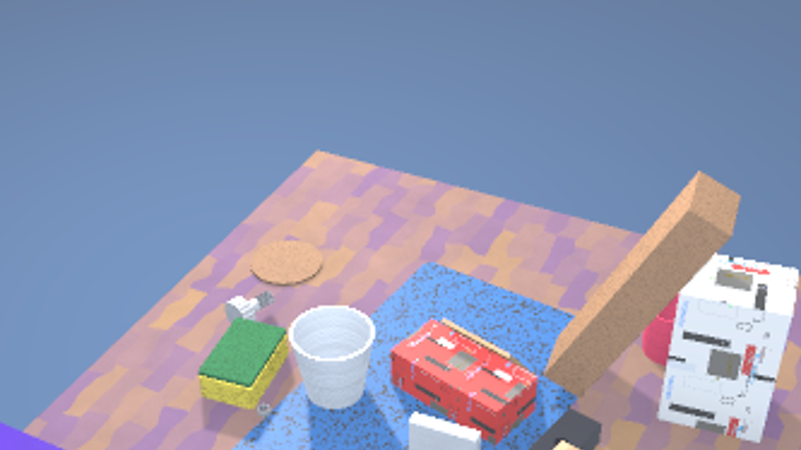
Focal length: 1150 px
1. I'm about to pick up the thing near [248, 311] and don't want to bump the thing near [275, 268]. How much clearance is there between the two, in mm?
42
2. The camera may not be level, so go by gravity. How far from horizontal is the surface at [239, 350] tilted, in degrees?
0
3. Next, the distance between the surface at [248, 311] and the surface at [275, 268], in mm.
118
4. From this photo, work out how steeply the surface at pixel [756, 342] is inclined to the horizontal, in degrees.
90
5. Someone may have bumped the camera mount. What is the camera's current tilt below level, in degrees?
35
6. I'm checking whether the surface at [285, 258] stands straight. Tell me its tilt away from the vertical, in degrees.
90
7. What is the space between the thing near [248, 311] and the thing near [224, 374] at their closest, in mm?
10
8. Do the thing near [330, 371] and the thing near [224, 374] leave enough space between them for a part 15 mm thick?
yes
